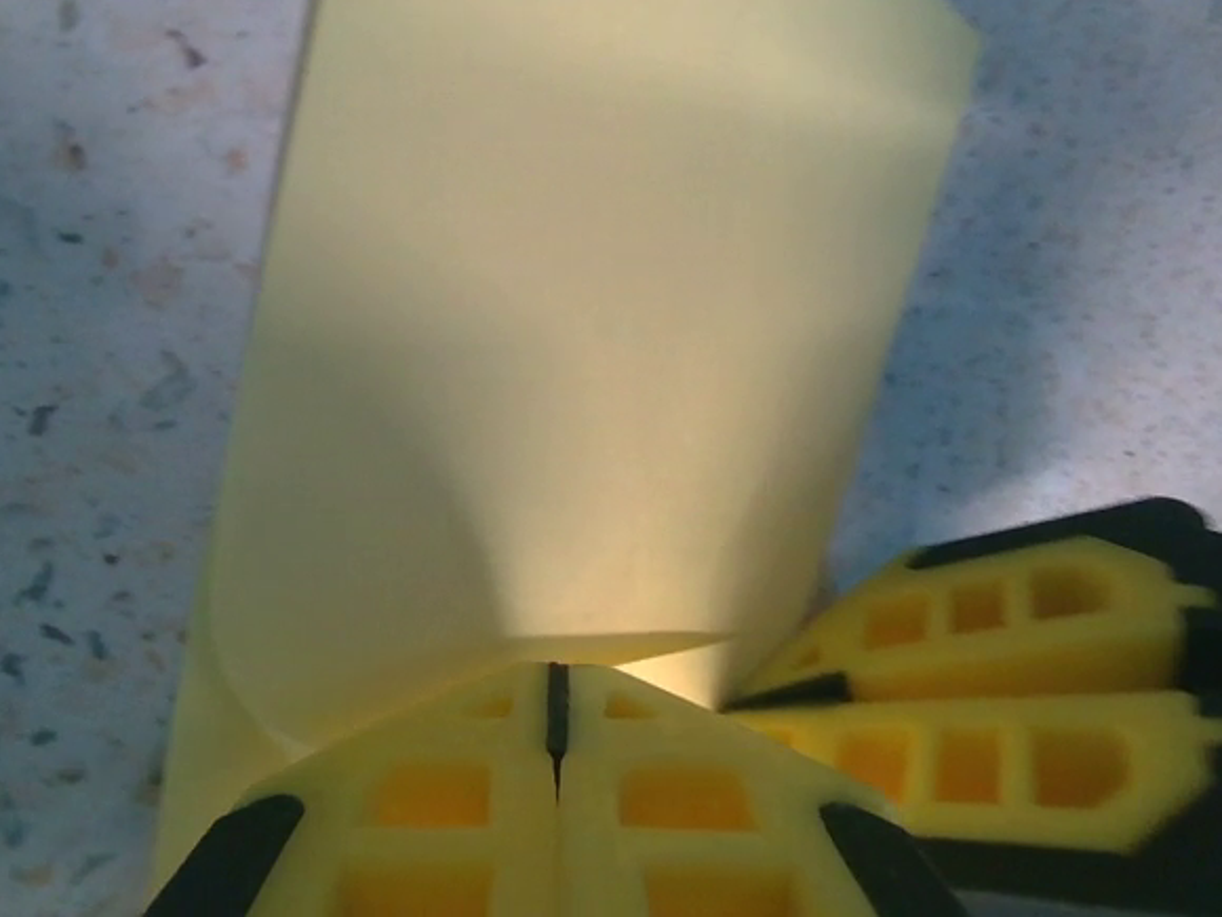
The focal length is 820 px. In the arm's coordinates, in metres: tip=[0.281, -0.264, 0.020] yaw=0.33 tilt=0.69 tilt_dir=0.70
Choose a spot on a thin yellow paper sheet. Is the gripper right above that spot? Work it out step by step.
Thin yellow paper sheet: pixel (616, 157)
Spot straight below the gripper: (511, 674)
Offset right in the image ~ 0.015 m
Offset up in the image ~ 0.062 m
Image right, in the arm's axes = (cos(yaw), sin(yaw)) = (cos(0.33), sin(0.33)) = (0.946, 0.324)
Image up, in the arm's axes = (-sin(yaw), cos(yaw)) = (-0.324, 0.946)
Move = offset right * image right + offset up * image up = 0.015 * (0.946, 0.324) + 0.062 * (-0.324, 0.946) = (-0.006, 0.064) m
Target = tip + move = (0.281, -0.264) + (-0.006, 0.064) = (0.275, -0.200) m
Length of the move = sqrt((-0.006)**2 + 0.064**2) = 0.064 m
Lined up (within 0.02 m)? 0.064 >= 0.02, so no
